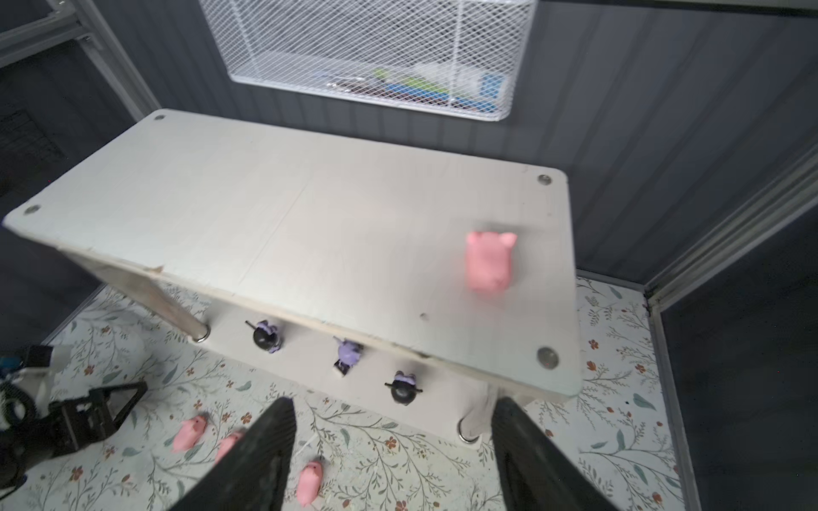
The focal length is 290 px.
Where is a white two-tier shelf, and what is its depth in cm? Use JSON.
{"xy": [288, 212], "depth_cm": 25.7}
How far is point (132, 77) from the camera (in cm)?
64.7
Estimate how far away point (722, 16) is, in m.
0.304
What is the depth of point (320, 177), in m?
0.284
